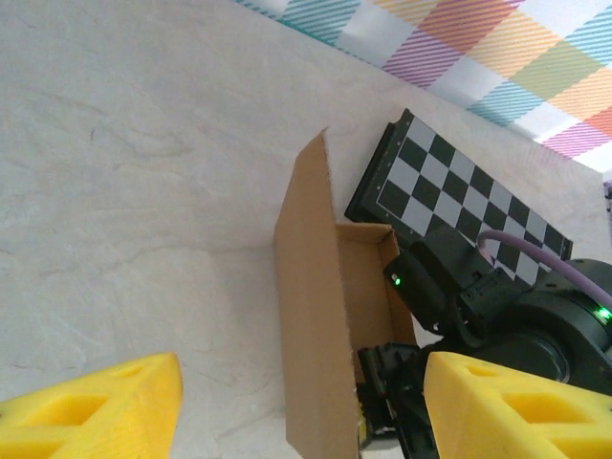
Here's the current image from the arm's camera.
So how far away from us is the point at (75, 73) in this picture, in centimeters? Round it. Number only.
40
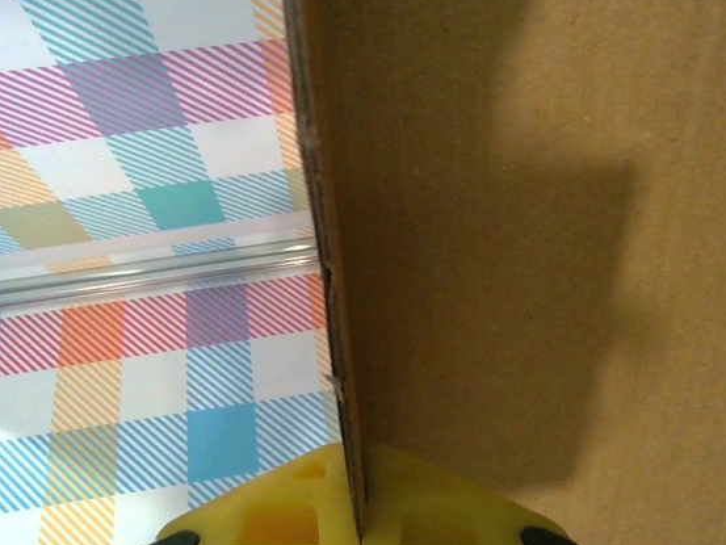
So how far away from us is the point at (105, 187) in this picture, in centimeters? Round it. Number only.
58
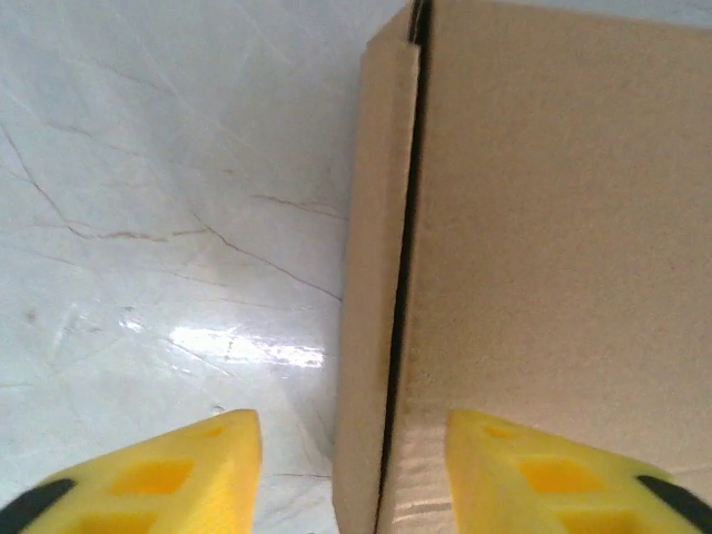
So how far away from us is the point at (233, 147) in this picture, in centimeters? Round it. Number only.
12
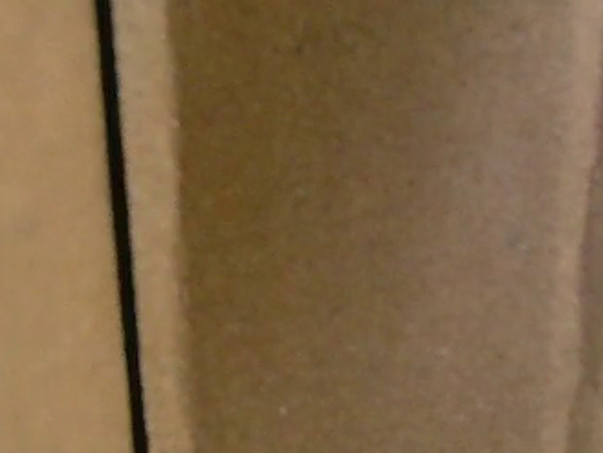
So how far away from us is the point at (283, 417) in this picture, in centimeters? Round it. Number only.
5
